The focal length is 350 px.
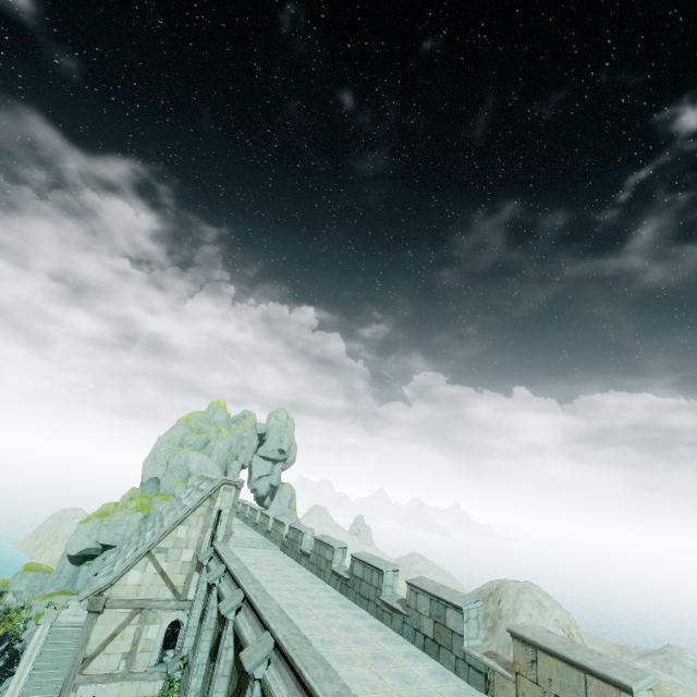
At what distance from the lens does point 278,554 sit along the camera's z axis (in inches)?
733

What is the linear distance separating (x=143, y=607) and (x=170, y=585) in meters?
1.31

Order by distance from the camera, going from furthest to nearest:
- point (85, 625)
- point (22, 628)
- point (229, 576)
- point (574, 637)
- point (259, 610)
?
point (574, 637), point (22, 628), point (85, 625), point (229, 576), point (259, 610)

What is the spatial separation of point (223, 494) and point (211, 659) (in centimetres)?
760

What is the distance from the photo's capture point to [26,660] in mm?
19234

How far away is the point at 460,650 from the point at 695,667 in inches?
2408

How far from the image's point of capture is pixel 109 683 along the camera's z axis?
51.4 feet

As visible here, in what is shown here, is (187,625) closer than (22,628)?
Yes

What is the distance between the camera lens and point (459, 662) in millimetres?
8234

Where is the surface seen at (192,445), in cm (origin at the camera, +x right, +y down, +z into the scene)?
(-1565, 976, 3491)

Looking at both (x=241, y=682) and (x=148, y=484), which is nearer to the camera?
(x=241, y=682)

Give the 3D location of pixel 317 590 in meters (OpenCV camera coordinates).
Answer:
(-1.18, 9.20, 13.23)

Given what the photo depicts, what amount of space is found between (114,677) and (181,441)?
21825 mm

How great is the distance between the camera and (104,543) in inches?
1128

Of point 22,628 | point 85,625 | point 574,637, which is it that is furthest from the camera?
point 574,637

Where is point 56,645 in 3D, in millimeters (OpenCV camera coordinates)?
(-17201, 17457, 20500)

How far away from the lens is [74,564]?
29125mm

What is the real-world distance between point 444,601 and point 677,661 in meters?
61.2

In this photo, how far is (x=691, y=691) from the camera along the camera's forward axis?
40.5 m

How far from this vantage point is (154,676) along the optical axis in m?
16.3

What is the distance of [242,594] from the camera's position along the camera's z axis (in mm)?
12000

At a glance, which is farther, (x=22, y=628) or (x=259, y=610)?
(x=22, y=628)

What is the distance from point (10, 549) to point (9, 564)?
614 centimetres
